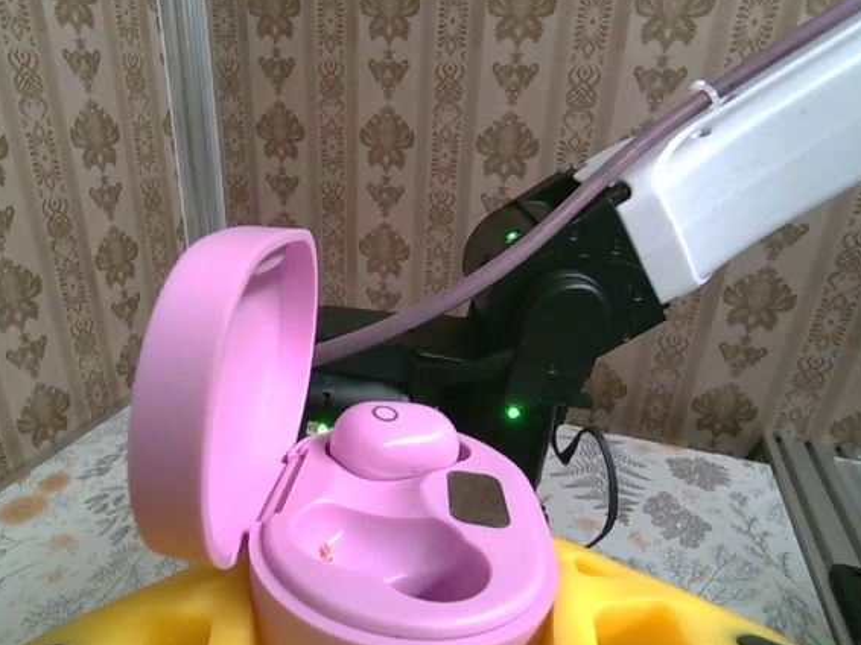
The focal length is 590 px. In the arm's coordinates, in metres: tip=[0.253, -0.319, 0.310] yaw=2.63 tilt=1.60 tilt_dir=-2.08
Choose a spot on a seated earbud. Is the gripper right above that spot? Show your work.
Seated earbud: at (391, 438)
Where the gripper would land: (399, 575)
Offset right in the image ≈ -0.001 m
Offset up in the image ≈ 0.006 m
Image right, in the arm's axes = (cos(yaw), sin(yaw)) = (cos(2.63), sin(2.63)) = (-0.872, 0.490)
Image up, in the arm's axes = (-sin(yaw), cos(yaw)) = (-0.490, -0.872)
Move = offset right · image right + offset up · image up = -0.001 · (-0.872, 0.490) + 0.006 · (-0.490, -0.872) = (-0.002, -0.006) m
New position = tip + move = (0.253, -0.319) + (-0.002, -0.006) = (0.251, -0.325) m
Length of the move = √((-0.002)² + (-0.006)²) = 0.006 m
Lined up (within 0.02 m)? 0.006 < 0.02, so yes
